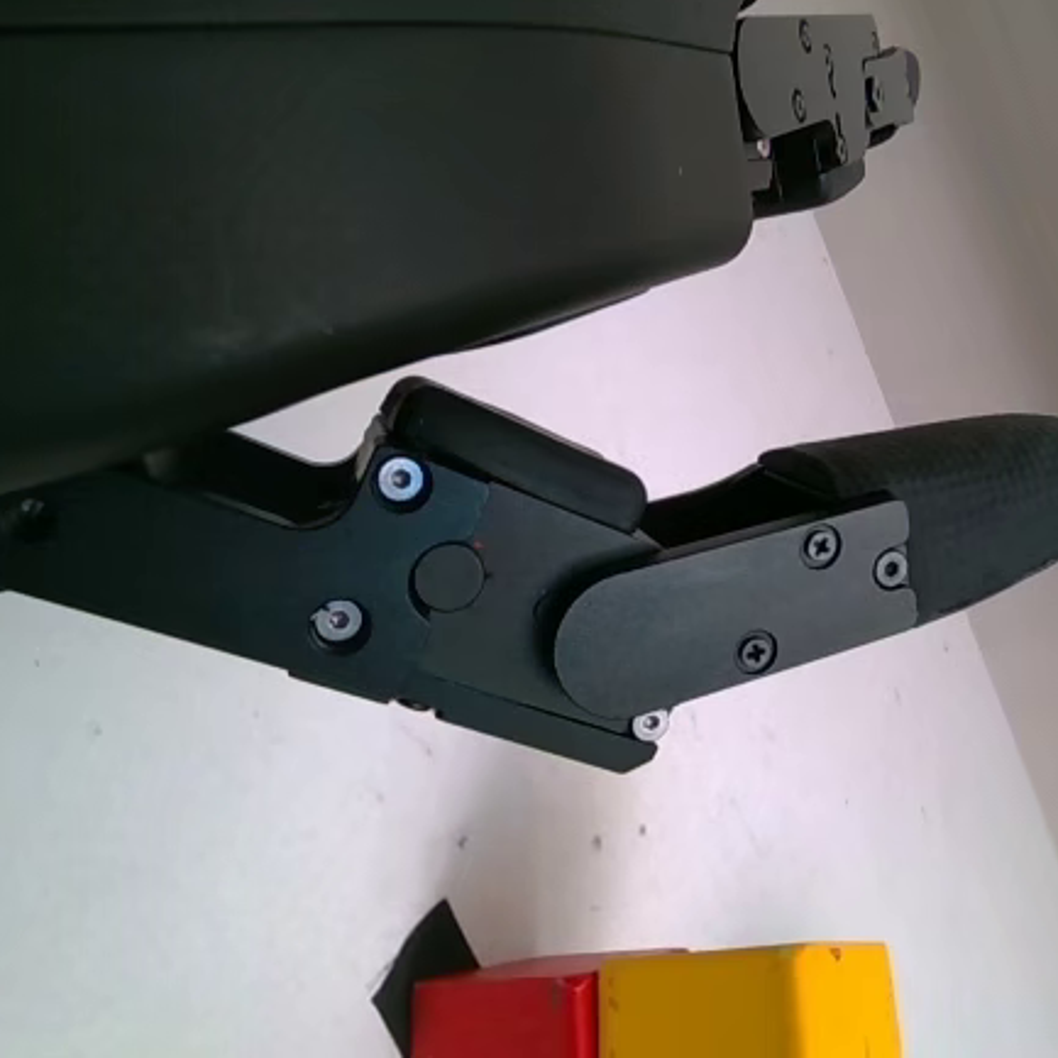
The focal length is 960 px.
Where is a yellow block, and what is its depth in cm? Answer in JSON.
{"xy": [797, 998], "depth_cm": 17.2}
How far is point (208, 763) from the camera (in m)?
0.185
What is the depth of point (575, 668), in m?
0.084
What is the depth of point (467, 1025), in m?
0.197
